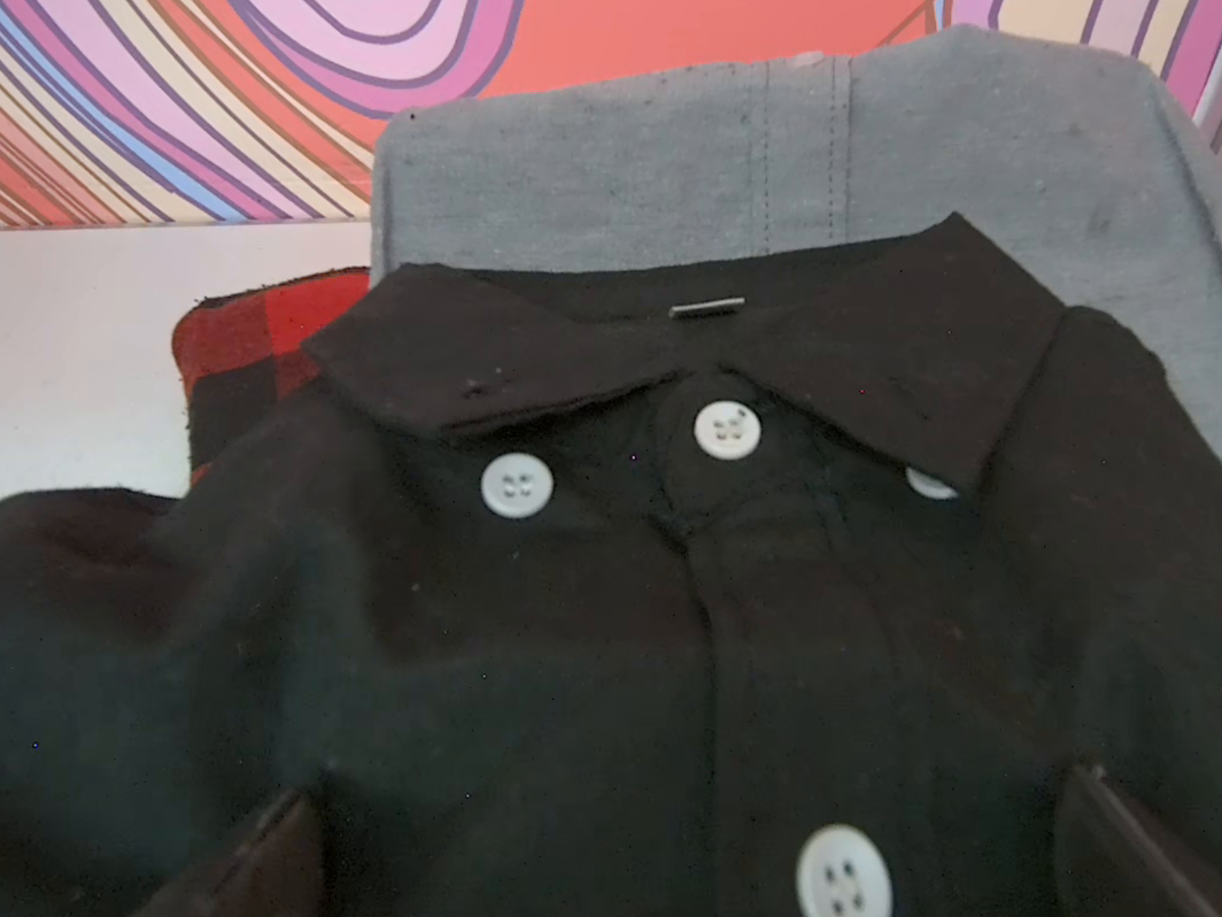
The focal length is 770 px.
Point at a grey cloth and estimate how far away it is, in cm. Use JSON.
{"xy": [729, 161], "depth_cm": 22.9}
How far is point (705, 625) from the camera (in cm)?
11.2
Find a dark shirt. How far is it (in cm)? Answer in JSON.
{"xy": [575, 707], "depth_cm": 10.2}
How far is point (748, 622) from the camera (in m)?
0.112
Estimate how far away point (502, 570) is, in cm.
12.4
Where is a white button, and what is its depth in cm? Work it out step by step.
Pixel: (844, 884)
Edge pixels: (800, 899), (889, 881)
Size in the image = √((889 − 800)² + (899 − 881)²) = 91 px
Actual size ≈ 1.1 cm
Distance = focal length × actual size ÷ size in the image = 770 × 1.1 ÷ 91 = 9.3 cm
